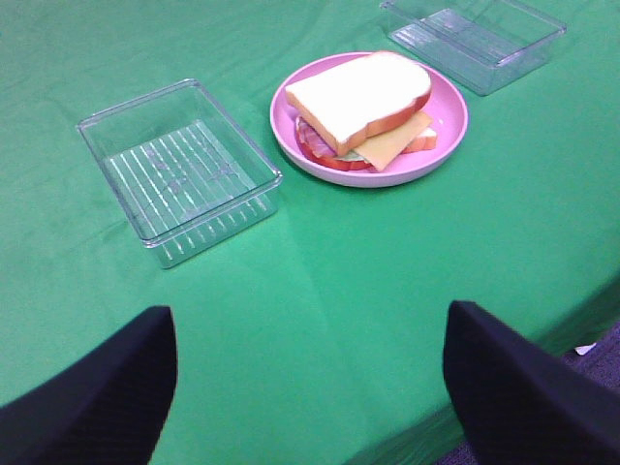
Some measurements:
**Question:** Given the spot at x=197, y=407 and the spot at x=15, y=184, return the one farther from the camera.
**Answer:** The spot at x=15, y=184

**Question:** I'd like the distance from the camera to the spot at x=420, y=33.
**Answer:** 61.9cm

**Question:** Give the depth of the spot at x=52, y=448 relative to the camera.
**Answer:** 6.5cm

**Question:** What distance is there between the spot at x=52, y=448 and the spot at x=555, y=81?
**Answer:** 65.4cm

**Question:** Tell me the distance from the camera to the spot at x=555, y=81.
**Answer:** 59.1cm

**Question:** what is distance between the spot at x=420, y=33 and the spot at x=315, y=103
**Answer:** 22.0cm

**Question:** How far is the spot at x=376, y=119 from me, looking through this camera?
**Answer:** 47.2cm

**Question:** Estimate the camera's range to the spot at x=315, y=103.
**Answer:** 49.3cm

